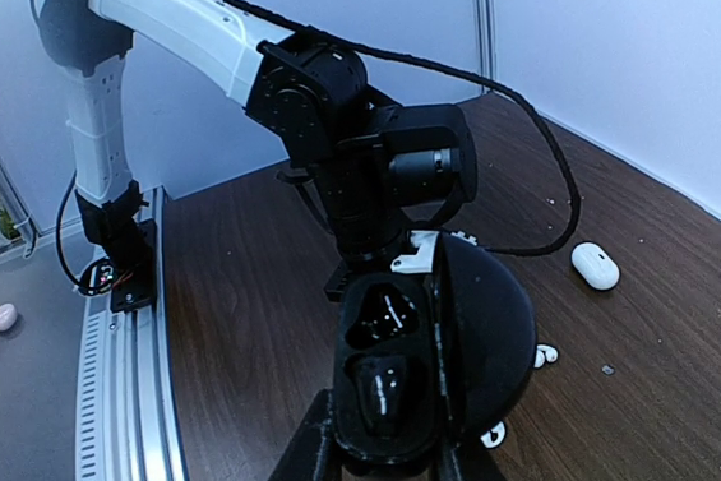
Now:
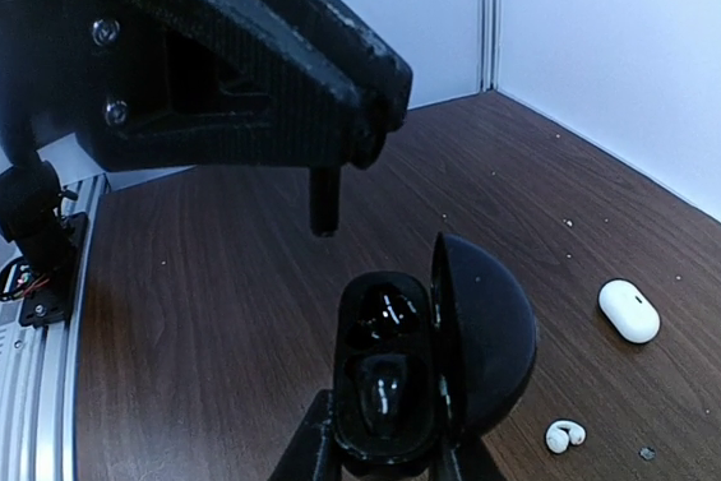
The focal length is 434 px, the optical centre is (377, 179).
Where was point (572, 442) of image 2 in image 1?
[547, 359]
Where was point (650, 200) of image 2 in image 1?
[622, 180]
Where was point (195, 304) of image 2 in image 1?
[260, 280]
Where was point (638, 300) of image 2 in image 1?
[601, 257]
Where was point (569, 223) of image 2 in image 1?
[552, 202]
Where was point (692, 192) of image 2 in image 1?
[661, 170]
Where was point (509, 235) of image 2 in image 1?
[502, 213]
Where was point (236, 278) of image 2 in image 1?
[291, 259]
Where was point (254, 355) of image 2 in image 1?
[311, 312]
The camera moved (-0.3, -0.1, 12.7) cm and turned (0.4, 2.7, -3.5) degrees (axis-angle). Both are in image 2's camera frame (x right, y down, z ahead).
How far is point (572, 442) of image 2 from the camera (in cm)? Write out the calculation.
Match in image 1: (547, 359)
Lens distortion: too large to triangulate
Depth: about 24.1 cm
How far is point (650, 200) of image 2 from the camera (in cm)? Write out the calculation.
Match in image 1: (622, 180)
Lens distortion: too large to triangulate
Depth: about 46.9 cm
